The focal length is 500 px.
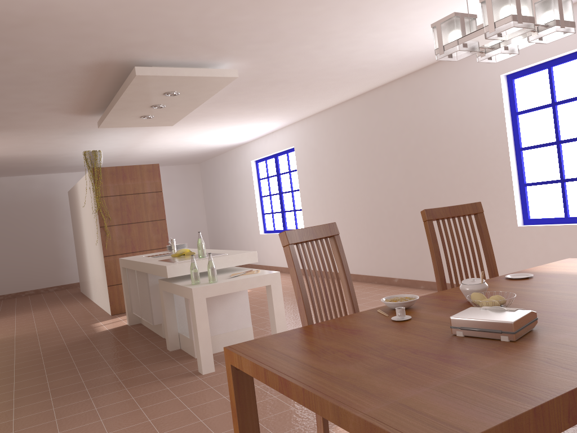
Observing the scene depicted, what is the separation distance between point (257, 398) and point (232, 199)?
25.8 feet

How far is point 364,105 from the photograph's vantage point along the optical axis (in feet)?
21.3

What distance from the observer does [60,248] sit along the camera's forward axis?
10.7 m

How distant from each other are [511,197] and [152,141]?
5.65m

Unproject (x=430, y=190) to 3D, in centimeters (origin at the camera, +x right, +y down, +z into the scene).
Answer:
(161, -29, 564)

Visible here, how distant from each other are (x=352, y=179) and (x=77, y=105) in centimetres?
357

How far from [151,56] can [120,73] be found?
0.50 metres

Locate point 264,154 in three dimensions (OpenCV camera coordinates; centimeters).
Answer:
(-44, -114, 916)

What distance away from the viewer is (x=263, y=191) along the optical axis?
32.1 ft

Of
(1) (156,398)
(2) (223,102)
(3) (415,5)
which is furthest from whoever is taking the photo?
(2) (223,102)

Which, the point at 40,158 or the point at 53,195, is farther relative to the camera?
the point at 53,195

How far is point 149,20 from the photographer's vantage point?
3326 millimetres

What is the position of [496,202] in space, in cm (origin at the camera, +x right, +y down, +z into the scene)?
(203, -14, 490)

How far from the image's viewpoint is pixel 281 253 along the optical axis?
9.03m

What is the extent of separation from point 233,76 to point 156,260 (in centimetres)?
188

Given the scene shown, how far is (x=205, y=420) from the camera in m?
2.85

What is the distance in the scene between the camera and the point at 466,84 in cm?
504

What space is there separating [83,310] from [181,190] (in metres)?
5.08

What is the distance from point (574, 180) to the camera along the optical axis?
4.28 meters

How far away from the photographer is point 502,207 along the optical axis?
4.84 metres

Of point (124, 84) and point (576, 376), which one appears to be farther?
point (124, 84)

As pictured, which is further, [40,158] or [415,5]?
[40,158]

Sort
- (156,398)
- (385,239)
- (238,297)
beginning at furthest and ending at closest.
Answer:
1. (385,239)
2. (238,297)
3. (156,398)
